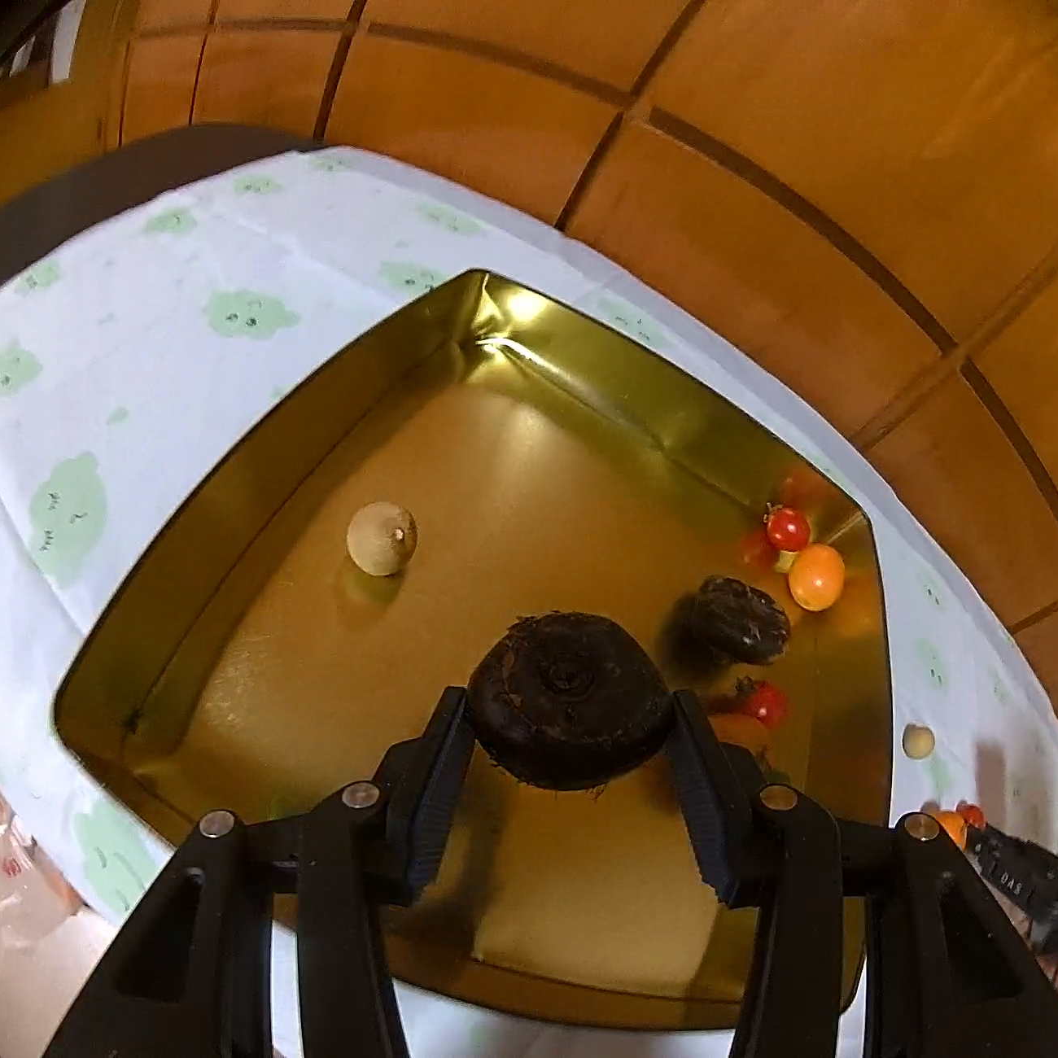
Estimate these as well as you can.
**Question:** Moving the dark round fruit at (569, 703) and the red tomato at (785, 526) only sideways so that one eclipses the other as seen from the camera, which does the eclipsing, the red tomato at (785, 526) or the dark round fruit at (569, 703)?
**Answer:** The dark round fruit.

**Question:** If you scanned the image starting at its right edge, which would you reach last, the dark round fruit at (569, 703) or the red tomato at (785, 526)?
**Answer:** The dark round fruit.

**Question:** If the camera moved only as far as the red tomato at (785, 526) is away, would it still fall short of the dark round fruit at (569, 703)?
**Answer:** No.

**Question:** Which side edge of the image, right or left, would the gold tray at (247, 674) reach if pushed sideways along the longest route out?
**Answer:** Right.

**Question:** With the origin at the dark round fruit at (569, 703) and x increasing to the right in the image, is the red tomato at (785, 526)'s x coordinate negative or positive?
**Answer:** Positive.

